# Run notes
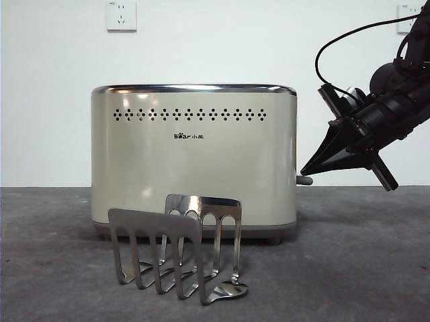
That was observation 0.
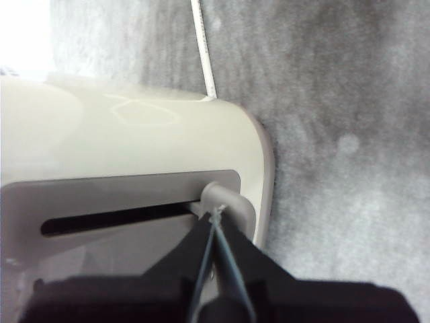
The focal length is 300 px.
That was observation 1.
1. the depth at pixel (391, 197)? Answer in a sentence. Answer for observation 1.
It's roughly 5.3 inches from the lens.
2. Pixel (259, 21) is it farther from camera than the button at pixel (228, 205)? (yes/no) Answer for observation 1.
yes
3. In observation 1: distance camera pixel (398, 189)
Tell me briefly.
Around 5.2 inches.
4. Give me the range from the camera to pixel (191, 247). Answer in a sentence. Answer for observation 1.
The depth is 3.8 inches.
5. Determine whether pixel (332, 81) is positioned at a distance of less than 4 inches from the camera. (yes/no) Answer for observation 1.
no
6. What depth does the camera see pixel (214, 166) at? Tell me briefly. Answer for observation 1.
Estimated at 5.7 inches.
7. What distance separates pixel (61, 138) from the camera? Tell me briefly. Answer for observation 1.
About 4.3 inches.
